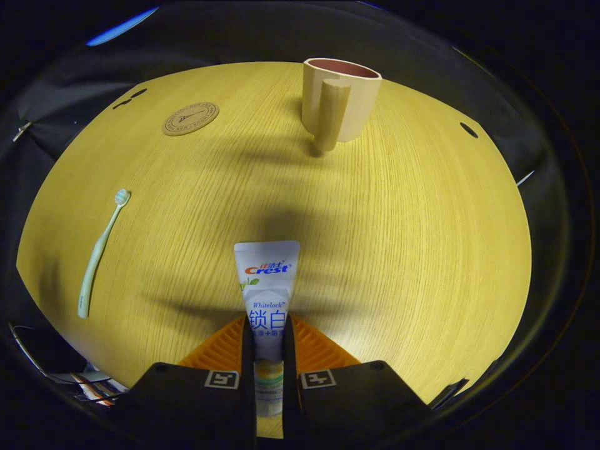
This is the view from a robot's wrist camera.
Depth comparison of the beige cup at (340,100) and the wooden table at (415,238): the farther is the wooden table.
From where the picture was taken, the round cork coaster at (190,118) is about 22.6 cm away.
The estimated distance from the white toothpaste tube at (266,275) to the beige cup at (340,100) is 15.7 cm.
In this image, the depth of the spot at (347,354) is roughly 8.6 cm.
Of the white toothpaste tube at (266,275) and the spot at (295,376), the camera is closer to the spot at (295,376).
The nearer to the camera, of the spot at (414,137) and the spot at (250,157), is the spot at (250,157).
The spot at (349,342) lies at roughly 13.4 cm from the camera.
Between the spot at (148,318) and the spot at (325,351), the one more in the foreground is the spot at (325,351).
